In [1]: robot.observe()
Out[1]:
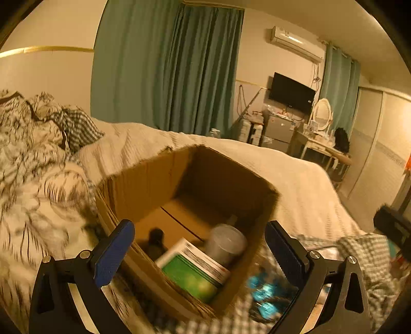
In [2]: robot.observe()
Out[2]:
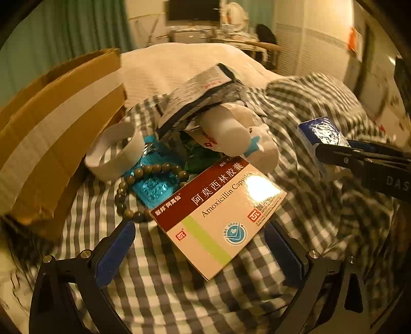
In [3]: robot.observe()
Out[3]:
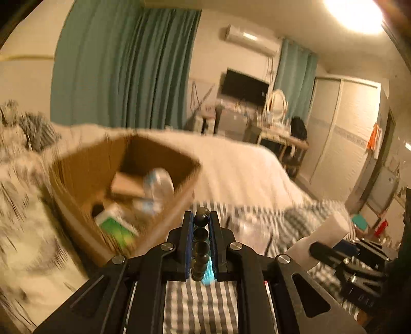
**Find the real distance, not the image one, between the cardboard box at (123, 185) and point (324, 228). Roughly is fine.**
About 415 mm.

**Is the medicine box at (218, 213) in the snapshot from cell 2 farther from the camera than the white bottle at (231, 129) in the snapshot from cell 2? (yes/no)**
No.

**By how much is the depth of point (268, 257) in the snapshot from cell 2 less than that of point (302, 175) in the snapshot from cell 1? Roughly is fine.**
432 mm.

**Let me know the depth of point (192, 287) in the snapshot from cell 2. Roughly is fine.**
About 110 mm.

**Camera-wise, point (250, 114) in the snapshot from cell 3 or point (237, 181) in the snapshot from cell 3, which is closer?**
Point (237, 181) in the snapshot from cell 3.

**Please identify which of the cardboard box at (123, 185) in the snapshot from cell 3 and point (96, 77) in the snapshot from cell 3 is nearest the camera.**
The cardboard box at (123, 185) in the snapshot from cell 3.

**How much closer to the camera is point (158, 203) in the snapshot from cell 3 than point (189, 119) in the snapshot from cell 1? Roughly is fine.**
2090 mm.

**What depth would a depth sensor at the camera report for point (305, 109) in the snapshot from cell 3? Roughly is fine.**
About 2231 mm.

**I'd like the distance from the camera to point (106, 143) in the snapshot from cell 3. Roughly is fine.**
About 327 mm.

